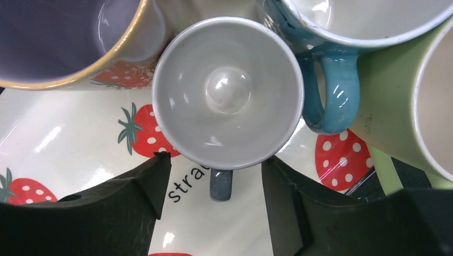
[request] Once the picture is given a quarter turn to the right, is the green mug @ (403,122) positioned lower or higher than the blue-handled mug @ (317,37)?
[reply] Lower
[request] If your gaze crosses the photo side to side and lands on the blue-handled mug @ (317,37) later than the green mug @ (403,122), which edge is it heading toward, left or right?
[reply] Left
